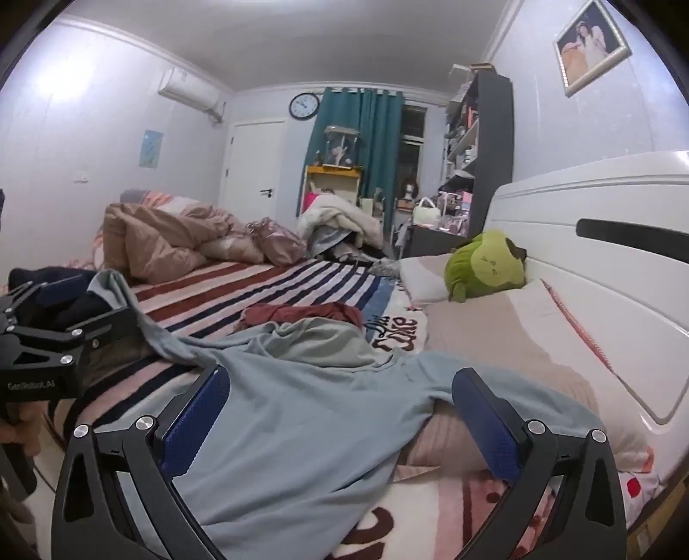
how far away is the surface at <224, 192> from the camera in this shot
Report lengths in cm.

Roughly 333.6 cm

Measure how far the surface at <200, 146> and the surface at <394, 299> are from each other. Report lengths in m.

Roughly 3.279 m

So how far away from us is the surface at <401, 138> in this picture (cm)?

Roughly 280.7 cm

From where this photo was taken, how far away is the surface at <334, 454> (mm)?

Roughly 273 mm

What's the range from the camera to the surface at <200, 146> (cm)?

Roughly 271.1 cm

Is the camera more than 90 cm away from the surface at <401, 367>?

No

